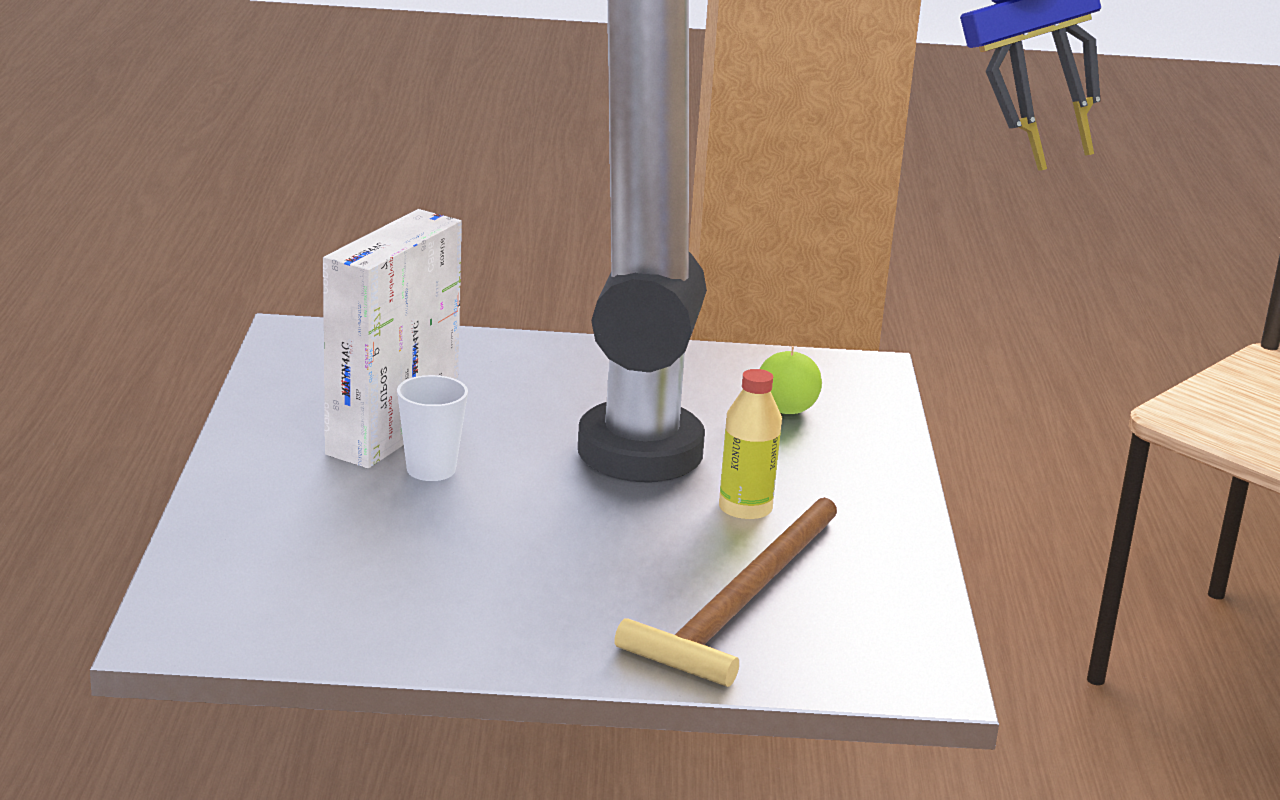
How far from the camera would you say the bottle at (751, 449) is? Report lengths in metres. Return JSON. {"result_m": 2.00}
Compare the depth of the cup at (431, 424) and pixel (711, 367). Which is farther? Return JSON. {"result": "pixel (711, 367)"}
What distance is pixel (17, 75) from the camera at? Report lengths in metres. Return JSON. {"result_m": 5.55}
